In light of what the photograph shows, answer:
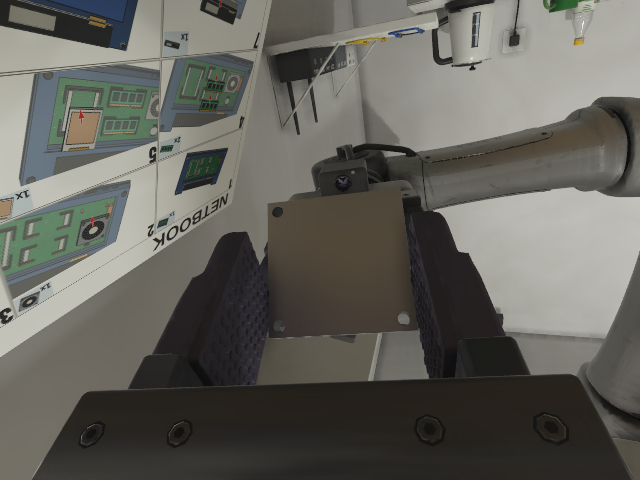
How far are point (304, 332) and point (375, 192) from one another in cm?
6.2

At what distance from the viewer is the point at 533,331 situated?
6.895 ft

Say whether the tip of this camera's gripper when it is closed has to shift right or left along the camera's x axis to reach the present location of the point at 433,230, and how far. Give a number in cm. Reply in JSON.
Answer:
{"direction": "right", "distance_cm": 2.9}

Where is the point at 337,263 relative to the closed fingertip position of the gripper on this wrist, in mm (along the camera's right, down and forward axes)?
(2, 1, 7)

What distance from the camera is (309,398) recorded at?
6.4cm

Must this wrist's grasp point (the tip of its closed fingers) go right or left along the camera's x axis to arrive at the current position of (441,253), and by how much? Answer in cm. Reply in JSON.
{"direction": "right", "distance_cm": 2.8}

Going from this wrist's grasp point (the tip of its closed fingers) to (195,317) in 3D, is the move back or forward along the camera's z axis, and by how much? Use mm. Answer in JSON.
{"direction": "back", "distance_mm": 38}

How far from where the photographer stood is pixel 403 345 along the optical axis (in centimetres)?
219.3

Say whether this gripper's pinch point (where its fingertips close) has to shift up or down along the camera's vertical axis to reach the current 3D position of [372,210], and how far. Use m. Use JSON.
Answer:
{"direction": "up", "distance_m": 0.020}

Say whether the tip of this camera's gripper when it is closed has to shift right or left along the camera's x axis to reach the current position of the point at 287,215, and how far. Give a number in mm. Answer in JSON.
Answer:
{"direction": "left", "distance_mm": 19}

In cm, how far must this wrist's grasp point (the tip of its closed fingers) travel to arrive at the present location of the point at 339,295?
1.3

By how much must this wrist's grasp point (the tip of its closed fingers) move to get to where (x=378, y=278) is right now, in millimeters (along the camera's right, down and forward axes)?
(17, 6, 2)

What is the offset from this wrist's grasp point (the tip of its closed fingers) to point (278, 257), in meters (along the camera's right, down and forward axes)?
(-0.022, -0.001, 0.012)

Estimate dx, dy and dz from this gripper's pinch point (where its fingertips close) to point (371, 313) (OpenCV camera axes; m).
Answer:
(0.014, 0.019, -0.001)

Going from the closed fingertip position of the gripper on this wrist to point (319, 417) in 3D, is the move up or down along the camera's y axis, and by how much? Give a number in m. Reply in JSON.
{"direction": "down", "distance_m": 0.022}

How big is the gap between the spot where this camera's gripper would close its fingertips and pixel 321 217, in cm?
2.2

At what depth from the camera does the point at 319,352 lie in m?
0.717

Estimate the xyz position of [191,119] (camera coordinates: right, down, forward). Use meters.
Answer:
(-0.120, -0.112, 0.327)

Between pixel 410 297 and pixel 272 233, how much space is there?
0.199ft

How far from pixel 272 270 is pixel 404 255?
0.172 ft
